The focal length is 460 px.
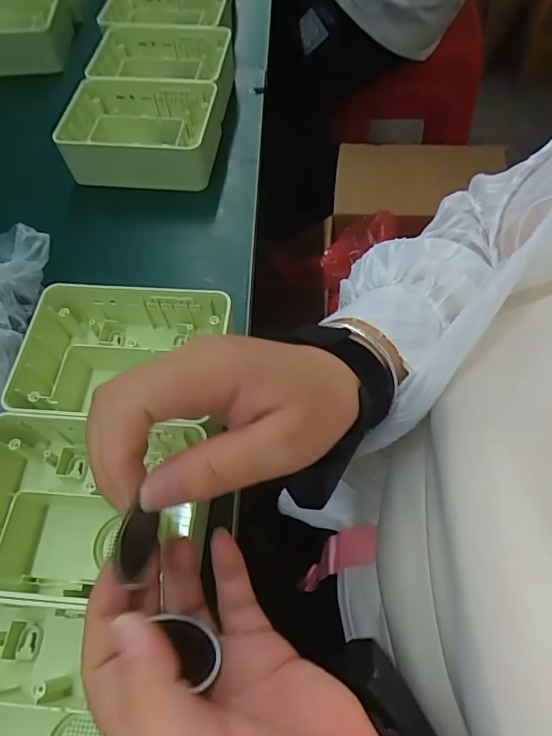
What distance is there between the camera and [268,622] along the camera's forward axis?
21.6 cm

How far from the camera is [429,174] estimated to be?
38.14 inches

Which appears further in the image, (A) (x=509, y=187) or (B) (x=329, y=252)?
(B) (x=329, y=252)

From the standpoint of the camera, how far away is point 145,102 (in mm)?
488

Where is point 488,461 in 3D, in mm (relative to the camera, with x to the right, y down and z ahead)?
(102, 45, 223)

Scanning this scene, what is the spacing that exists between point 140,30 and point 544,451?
23.27 inches

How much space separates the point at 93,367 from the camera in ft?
1.190

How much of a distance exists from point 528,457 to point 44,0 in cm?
73.5

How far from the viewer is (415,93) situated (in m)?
1.159

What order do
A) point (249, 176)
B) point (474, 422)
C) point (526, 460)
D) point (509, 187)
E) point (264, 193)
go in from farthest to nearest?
point (264, 193)
point (249, 176)
point (509, 187)
point (474, 422)
point (526, 460)

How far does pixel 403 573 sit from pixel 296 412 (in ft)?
0.529

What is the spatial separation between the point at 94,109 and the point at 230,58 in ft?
0.510

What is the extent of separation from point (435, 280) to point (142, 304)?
0.701ft

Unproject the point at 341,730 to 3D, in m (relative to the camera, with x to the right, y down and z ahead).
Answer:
(0.025, 0.136, 0.174)

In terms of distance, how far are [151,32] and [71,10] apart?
153 millimetres

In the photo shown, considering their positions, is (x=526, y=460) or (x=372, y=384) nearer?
(x=526, y=460)

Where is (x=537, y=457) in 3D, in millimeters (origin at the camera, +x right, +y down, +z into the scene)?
(114, 39, 202)

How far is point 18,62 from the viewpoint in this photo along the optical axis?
0.558 m

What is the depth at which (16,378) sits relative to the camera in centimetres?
31.7

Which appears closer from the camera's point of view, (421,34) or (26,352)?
(26,352)

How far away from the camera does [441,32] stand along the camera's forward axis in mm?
1010

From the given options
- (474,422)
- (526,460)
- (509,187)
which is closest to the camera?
(526,460)

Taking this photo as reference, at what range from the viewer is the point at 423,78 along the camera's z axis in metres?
1.109
